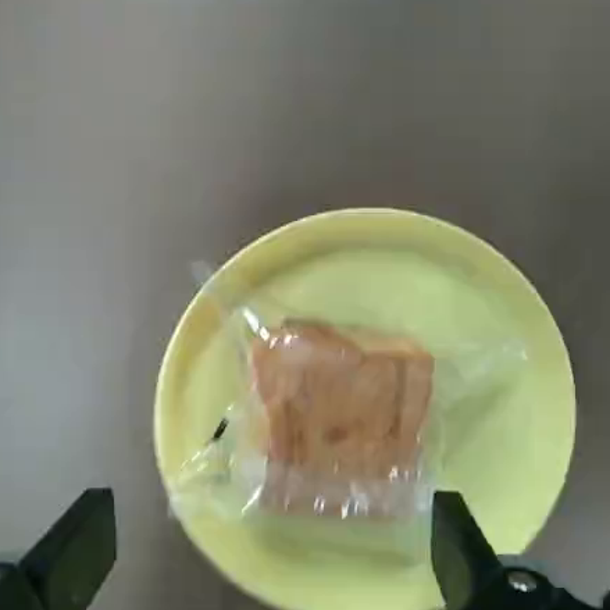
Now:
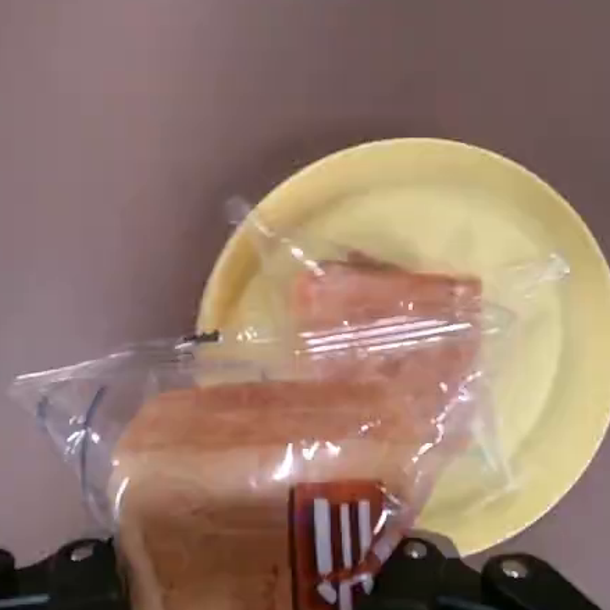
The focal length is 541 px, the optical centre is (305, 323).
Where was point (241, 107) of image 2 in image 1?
[213, 165]
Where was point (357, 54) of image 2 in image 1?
[332, 122]
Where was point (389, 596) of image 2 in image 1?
on the gripper
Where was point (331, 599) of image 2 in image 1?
moved
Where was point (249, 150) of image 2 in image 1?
[218, 208]
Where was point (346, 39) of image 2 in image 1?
[322, 107]
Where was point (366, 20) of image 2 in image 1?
[342, 89]
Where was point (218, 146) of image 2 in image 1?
[188, 202]
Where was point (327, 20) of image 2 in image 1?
[304, 86]
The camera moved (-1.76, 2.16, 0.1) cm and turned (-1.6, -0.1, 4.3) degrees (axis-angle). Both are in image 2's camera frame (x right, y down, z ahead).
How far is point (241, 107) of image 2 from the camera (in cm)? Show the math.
In image 1: (213, 165)
Lens distortion: small
Without the rotation = (213, 165) rotated by (1.6, 0.1, -4.3) degrees = (201, 156)
Shift in y = 156 - 107 = 49 px
Pixels from centre = 156 - 323 = -167 px
Depth = (focal length * move down - pixels from centre * move ahead) / shift = (541 * 2.16 - (-167) * 0.1) / 49 = (1168.56 - (-16.7)) / 49 = 1185.26 / 49 = 24.2 cm
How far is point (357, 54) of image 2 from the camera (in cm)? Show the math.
In image 1: (332, 122)
Lens distortion: small
Without the rotation = (332, 122) rotated by (1.6, 0.1, -4.3) degrees = (317, 103)
Shift in y = 103 - 54 = 49 px
Pixels from centre = 103 - 323 = -220 px
Depth = (focal length * move down - pixels from centre * move ahead) / shift = (541 * 2.16 - (-220) * 0.1) / 49 = (1168.56 - (-22)) / 49 = 1190.56 / 49 = 24.3 cm
